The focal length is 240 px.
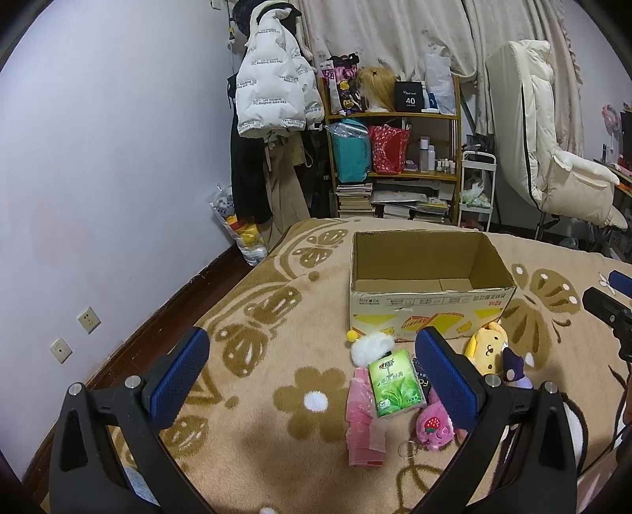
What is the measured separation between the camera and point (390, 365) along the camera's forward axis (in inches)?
10.36

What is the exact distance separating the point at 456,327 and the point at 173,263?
3.986ft

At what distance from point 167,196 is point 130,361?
0.819 metres

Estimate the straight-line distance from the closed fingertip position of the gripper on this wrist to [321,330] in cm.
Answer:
27.1

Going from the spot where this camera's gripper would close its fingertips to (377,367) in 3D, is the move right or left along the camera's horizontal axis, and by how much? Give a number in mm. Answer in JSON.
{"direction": "right", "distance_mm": 80}

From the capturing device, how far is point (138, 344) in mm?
891

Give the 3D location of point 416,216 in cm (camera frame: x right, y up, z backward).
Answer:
(58.3, 23.6, -127.3)

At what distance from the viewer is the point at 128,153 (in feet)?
2.524

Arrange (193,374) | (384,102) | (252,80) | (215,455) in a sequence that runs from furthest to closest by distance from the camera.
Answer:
1. (384,102)
2. (252,80)
3. (215,455)
4. (193,374)

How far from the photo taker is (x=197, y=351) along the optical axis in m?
0.088

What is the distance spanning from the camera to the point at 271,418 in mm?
261

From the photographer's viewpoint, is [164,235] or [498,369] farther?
[164,235]

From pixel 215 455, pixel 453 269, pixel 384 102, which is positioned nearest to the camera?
pixel 215 455

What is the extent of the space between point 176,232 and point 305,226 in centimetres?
72.9

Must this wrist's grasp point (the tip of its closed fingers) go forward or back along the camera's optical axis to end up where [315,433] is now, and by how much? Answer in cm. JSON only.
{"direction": "forward", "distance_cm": 11.0}

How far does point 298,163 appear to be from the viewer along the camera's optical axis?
1.241 meters

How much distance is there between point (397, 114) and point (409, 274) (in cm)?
95.6

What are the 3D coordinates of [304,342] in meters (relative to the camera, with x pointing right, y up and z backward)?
(-0.013, -0.135, -0.372)

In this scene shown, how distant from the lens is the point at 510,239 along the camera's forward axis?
1.775 ft

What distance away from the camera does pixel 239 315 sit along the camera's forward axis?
444mm

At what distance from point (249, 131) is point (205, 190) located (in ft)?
1.619

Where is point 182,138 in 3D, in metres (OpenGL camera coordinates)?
(-0.657, 0.605, -0.997)

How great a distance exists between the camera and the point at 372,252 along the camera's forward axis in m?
0.421

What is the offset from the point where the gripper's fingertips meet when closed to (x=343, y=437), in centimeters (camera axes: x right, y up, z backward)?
(3.7, -17.9, -10.1)

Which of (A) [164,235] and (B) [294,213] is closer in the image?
(A) [164,235]

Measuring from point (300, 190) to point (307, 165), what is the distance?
170mm

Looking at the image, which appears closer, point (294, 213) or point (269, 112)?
point (269, 112)
